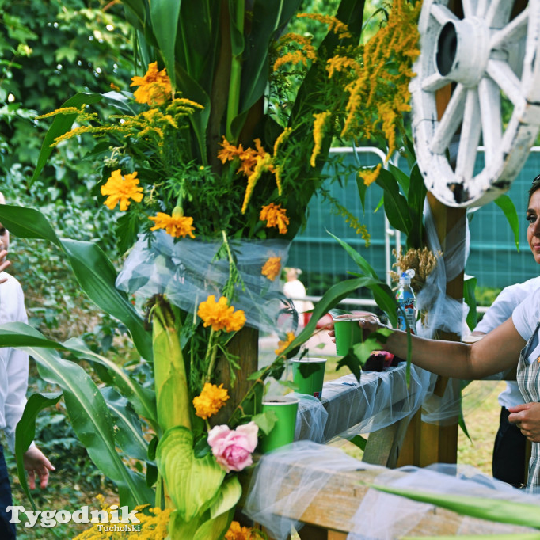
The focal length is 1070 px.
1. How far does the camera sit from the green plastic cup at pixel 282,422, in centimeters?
About 226.0 cm
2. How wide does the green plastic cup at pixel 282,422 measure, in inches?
About 3.0 in
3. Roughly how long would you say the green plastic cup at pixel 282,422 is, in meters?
About 0.116 m
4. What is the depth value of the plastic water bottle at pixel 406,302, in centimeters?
About 262.3 cm
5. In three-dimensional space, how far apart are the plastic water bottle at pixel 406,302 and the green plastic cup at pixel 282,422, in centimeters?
About 50.8 cm
